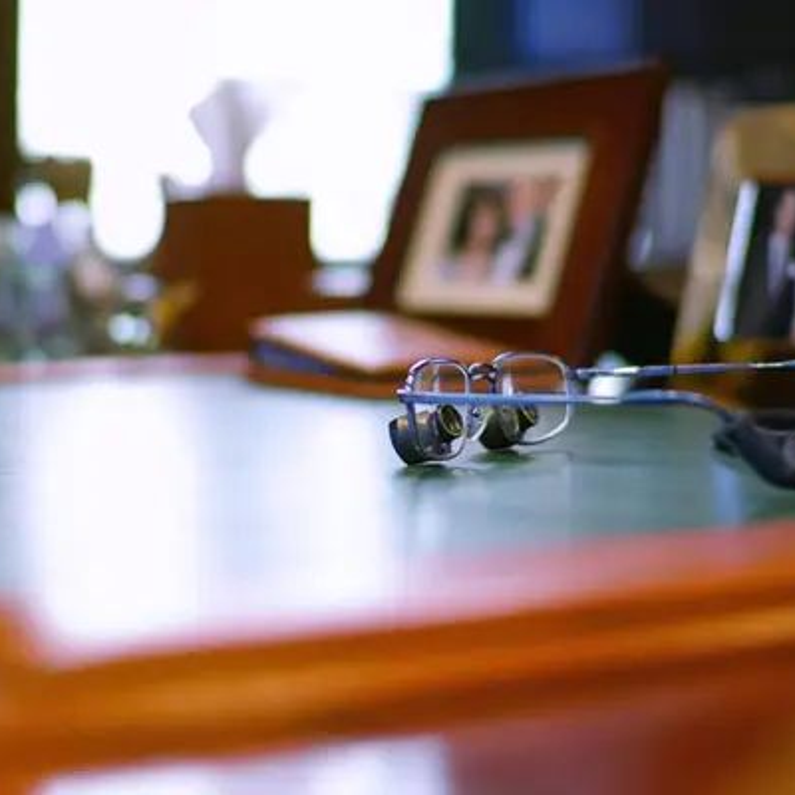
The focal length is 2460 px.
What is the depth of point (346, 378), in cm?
156.9
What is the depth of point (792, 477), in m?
1.094
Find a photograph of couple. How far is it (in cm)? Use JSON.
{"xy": [493, 229], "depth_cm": 173.8}
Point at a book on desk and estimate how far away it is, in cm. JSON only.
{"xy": [352, 350], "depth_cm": 159.6}
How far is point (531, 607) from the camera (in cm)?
88.7
